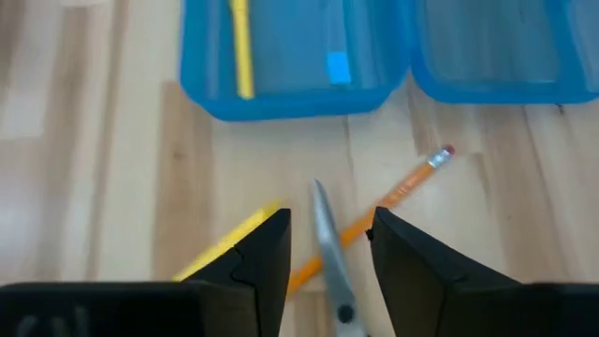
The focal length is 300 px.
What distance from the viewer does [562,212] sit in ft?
0.618

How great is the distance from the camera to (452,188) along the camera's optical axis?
0.639 feet

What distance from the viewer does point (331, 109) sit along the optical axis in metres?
0.198

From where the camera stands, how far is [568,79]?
0.684ft

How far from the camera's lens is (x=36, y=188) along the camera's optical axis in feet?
0.677

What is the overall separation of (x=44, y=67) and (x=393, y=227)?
0.930ft

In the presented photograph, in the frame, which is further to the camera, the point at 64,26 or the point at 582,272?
the point at 64,26

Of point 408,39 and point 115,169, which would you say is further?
point 115,169

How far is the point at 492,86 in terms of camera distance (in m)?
0.209

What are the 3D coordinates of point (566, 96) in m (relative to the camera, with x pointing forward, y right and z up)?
(0.201, 0.176, 0.049)

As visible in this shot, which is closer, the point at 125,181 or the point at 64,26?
the point at 125,181

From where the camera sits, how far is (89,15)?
24.2cm

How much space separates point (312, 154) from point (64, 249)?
0.173 m

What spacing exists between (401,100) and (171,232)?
0.178 meters

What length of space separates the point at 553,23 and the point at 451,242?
0.597 feet

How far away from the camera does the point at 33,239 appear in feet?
0.648

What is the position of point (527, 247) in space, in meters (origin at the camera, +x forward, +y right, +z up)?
(0.184, 0.138, -0.047)

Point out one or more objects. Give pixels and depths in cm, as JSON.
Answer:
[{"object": "orange pencil", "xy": [411, 183], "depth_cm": 19.7}]
